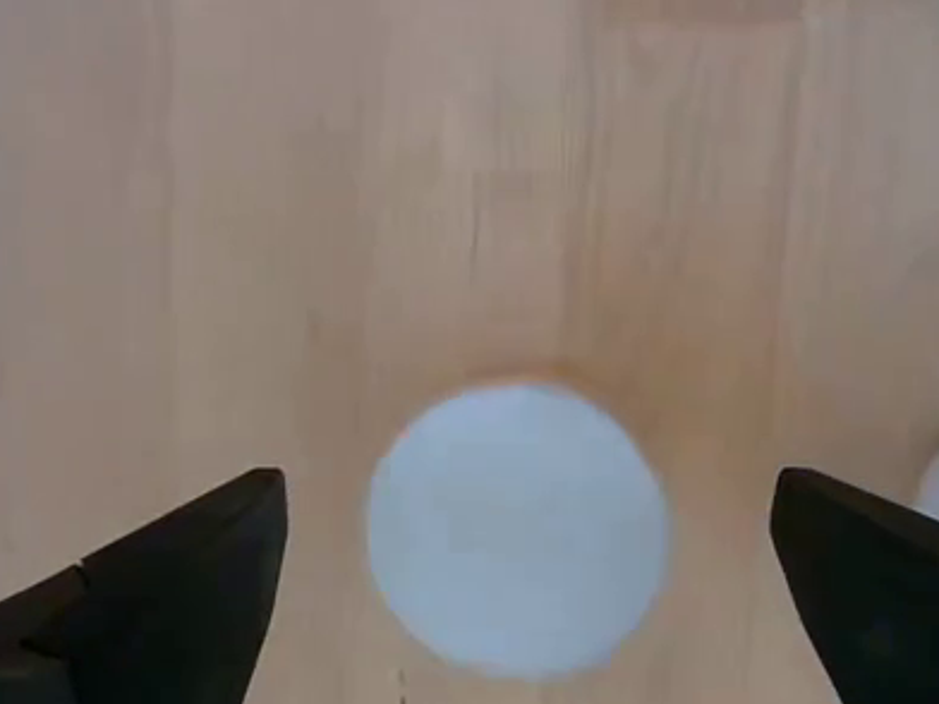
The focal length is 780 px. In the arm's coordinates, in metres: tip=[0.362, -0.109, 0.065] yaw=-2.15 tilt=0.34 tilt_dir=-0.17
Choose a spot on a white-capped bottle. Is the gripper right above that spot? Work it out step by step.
White-capped bottle: at (518, 528)
Spot straight below the gripper: (528, 505)
Offset right in the image ≈ -0.001 m
Offset up in the image ≈ -0.003 m
Image right, in the arm's axes = (cos(yaw), sin(yaw)) = (cos(-2.15), sin(-2.15)) = (-0.547, -0.837)
Image up, in the arm's axes = (-sin(yaw), cos(yaw)) = (0.837, -0.547)
Move = offset right · image right + offset up · image up = -0.001 · (-0.547, -0.837) + (-0.003) · (0.837, -0.547) = (-0.002, 0.002) m
Target = tip + move = (0.362, -0.109) + (-0.002, 0.002) = (0.360, -0.107) m
Length of the move = √((-0.002)² + 0.002²) = 0.003 m
Lined up (within 0.02 m)? 0.003 < 0.02, so yes
